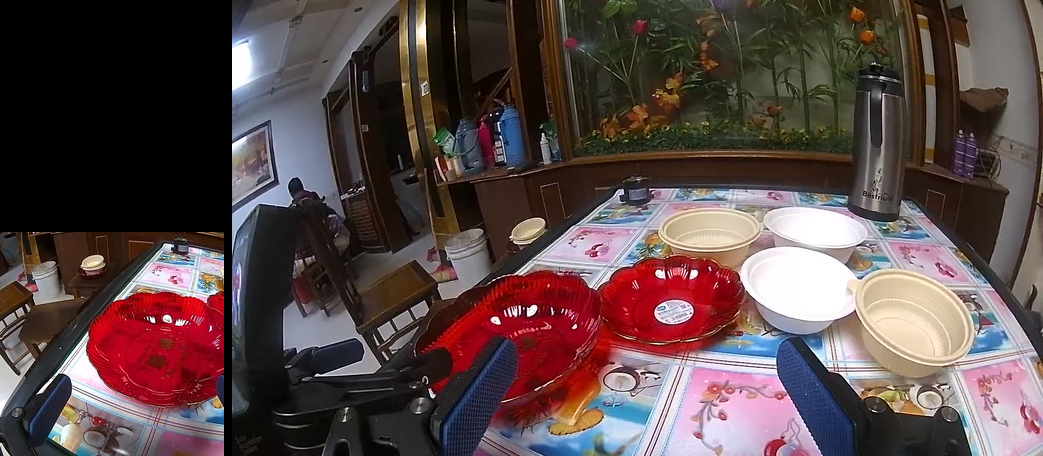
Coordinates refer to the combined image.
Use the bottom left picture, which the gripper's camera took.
Between the large red scalloped plate near (163, 348) and the white bucket near (46, 278), the one that comes first in depth is the large red scalloped plate.
Comparing the spot at pixel (105, 240) and the spot at pixel (194, 247), the smaller distance from the camera belongs to the spot at pixel (194, 247).
In the comparison between the spot at pixel (122, 355) and the spot at pixel (107, 396), the closer to the camera is the spot at pixel (107, 396).
